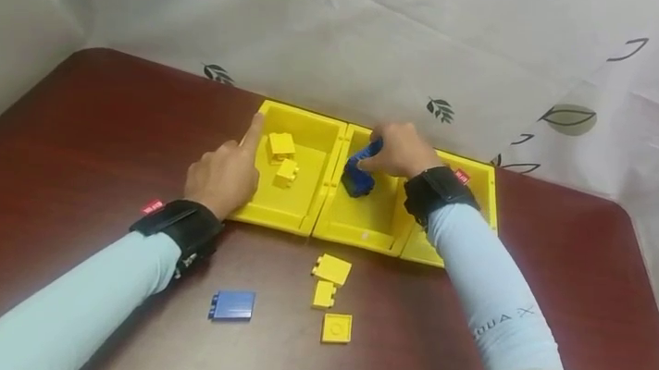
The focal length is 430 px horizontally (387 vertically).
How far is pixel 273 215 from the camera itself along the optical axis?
0.557m

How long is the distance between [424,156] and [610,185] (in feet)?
1.647

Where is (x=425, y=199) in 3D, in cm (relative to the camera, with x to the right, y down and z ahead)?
(10.2, 1.9, 45.5)

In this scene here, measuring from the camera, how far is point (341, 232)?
22.08 inches

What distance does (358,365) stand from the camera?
51.8cm

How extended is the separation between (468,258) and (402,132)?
19.1cm

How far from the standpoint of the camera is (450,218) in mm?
429

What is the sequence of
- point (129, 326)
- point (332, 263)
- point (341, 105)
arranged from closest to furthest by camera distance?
point (129, 326) < point (332, 263) < point (341, 105)

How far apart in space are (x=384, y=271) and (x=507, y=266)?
0.700 feet

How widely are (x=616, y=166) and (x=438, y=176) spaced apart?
467mm

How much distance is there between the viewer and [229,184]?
505 mm

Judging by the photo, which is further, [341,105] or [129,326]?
[341,105]

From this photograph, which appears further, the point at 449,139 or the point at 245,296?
the point at 449,139

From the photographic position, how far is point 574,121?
60.9 cm

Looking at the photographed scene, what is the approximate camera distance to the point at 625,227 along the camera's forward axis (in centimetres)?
71.3

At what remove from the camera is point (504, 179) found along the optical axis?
74.9 cm

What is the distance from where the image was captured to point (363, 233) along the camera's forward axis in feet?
1.849

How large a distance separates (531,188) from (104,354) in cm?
64.8

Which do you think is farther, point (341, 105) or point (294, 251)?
point (341, 105)

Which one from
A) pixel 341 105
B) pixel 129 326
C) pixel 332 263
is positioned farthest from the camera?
pixel 341 105

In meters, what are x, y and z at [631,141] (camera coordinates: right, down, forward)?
(0.507, -0.076, 0.635)

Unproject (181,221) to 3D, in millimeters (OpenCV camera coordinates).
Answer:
(-136, 36, 457)

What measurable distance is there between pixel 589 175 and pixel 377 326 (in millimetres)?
496
